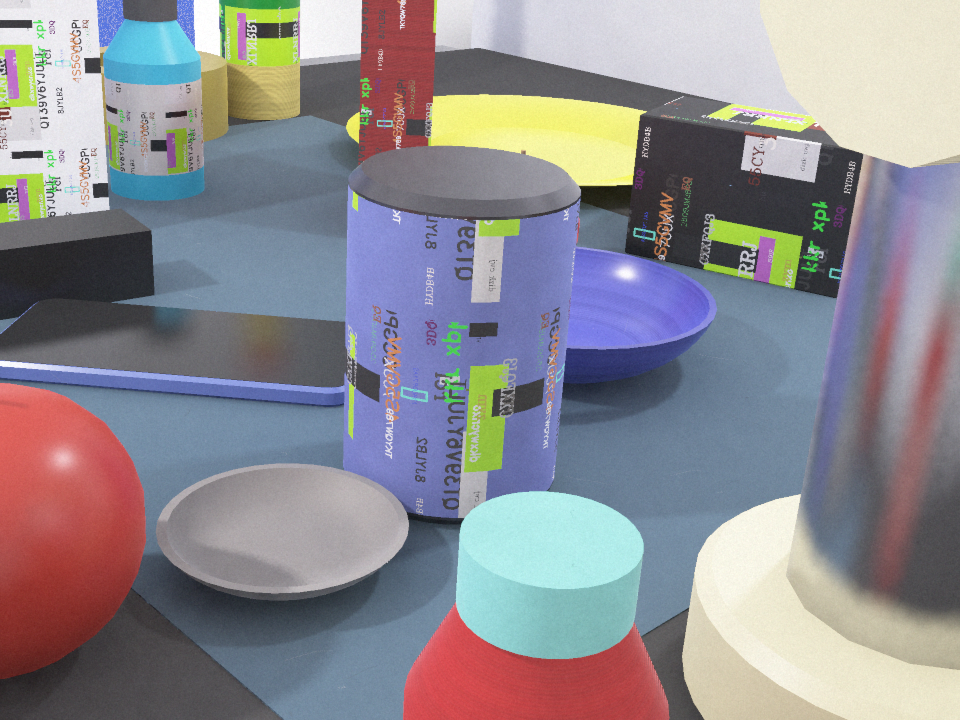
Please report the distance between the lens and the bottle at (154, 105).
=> Around 0.698 m
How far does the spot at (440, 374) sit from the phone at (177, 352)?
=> Around 0.164 m
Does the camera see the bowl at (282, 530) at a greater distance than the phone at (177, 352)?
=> No
